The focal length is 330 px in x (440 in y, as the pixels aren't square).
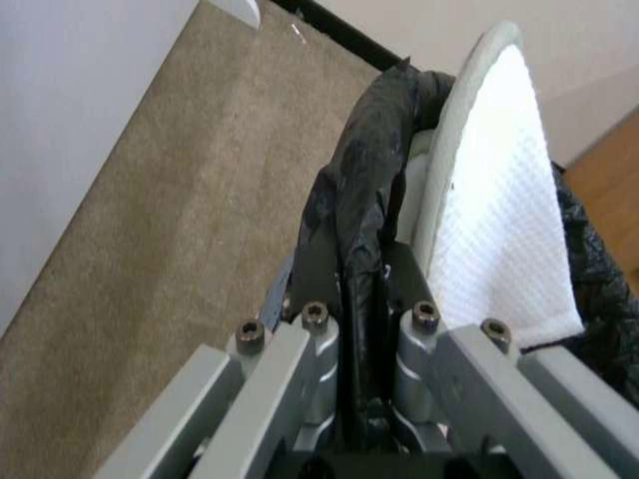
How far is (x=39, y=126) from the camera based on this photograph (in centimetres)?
36.5

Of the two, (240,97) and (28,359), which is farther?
(240,97)

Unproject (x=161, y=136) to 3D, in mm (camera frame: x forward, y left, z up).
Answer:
(595, 288, 139)

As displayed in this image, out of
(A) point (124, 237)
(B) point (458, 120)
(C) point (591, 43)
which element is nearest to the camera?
(B) point (458, 120)

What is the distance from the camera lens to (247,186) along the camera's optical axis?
628 mm

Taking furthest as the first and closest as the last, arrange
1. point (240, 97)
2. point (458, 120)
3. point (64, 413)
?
1. point (240, 97)
2. point (64, 413)
3. point (458, 120)

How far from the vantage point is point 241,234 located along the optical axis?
0.586 metres

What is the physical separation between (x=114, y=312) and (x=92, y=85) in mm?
237

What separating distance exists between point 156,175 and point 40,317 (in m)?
0.225

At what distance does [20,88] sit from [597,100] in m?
1.193

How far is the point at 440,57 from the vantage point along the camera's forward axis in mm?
886

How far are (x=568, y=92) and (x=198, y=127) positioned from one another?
947mm

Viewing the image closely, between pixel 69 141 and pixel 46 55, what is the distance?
0.100 m

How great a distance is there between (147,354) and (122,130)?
29.7 cm

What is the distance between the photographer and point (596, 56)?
0.806 m

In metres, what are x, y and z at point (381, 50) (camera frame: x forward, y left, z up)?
(0.895, -0.172, 0.384)

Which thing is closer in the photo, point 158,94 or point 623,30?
point 158,94

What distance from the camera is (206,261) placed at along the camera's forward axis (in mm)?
544

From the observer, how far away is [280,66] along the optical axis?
78.4 centimetres

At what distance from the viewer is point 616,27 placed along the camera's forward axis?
758 millimetres

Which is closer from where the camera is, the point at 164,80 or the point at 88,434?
the point at 88,434

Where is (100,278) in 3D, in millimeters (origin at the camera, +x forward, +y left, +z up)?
(473, 319, -45)

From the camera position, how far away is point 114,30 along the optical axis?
1.493 ft
